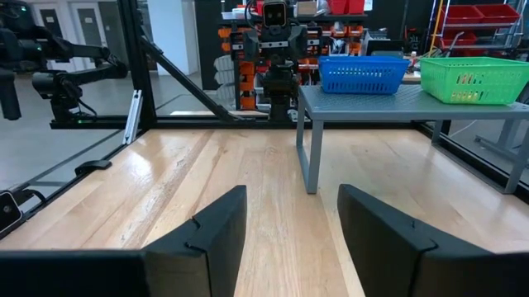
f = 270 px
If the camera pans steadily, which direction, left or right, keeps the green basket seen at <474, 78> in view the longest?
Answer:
right
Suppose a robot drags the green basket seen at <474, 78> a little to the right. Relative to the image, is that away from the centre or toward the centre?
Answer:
away from the centre
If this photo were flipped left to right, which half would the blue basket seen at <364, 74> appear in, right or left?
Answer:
left
